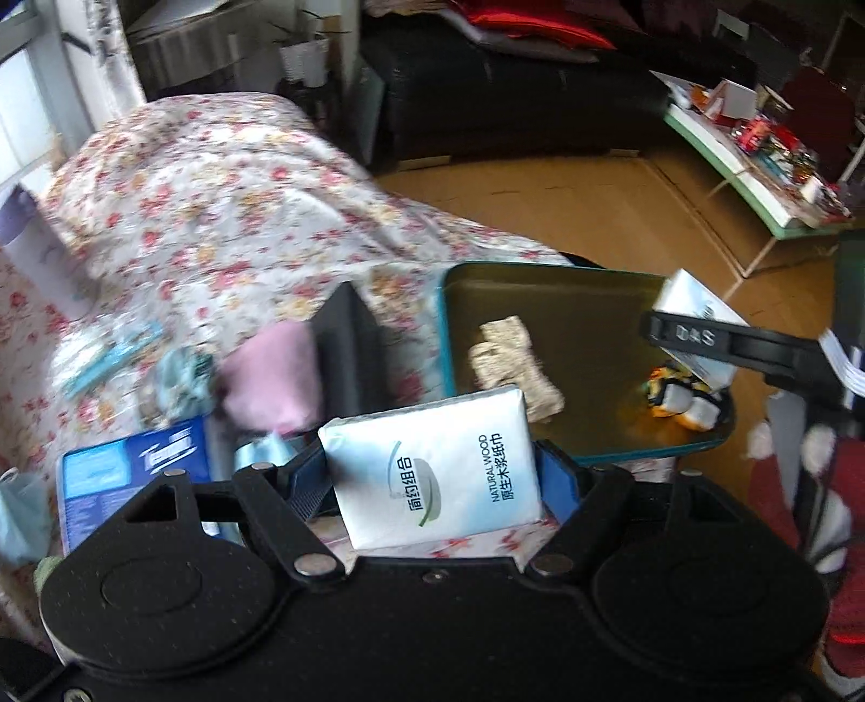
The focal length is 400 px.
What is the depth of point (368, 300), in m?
0.363
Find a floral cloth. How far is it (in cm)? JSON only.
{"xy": [217, 216], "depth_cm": 40.8}
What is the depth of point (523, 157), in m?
1.160
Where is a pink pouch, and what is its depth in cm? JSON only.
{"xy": [271, 373], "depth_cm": 26.0}
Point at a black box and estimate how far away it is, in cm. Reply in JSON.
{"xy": [346, 351], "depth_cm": 26.7}
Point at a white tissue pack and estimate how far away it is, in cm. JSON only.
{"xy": [433, 459], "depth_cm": 12.8}
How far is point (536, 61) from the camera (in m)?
0.853
